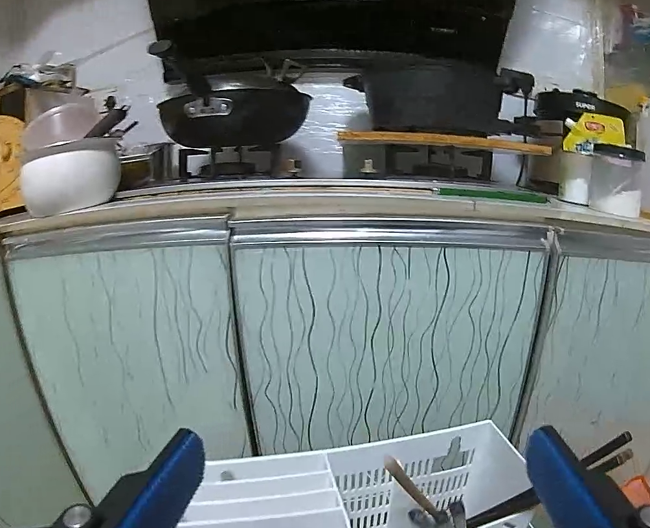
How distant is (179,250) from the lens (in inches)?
20.99

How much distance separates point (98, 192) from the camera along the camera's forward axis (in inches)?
22.18

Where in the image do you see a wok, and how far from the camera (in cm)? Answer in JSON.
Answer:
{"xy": [234, 114], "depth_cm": 66.7}

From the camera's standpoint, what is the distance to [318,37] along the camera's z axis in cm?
89.8

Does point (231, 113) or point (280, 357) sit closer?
point (280, 357)

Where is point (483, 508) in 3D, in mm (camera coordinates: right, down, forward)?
(131, 202, 267)

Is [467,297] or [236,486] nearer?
[236,486]

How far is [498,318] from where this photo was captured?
0.537 metres

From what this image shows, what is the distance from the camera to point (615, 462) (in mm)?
161

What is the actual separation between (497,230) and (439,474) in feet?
1.135

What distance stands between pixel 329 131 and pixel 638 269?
2.657ft

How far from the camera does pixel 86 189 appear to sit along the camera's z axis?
543 mm

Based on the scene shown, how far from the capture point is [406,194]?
20.99 inches

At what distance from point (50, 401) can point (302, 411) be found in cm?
51.7

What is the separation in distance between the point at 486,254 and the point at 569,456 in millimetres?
470

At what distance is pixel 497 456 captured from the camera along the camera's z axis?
261 mm

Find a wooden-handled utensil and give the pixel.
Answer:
(407,489)

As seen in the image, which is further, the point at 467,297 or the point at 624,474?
the point at 624,474

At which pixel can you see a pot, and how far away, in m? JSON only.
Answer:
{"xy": [428, 91], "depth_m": 0.679}

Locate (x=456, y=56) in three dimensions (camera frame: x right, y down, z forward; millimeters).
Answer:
(320, -551, 895)
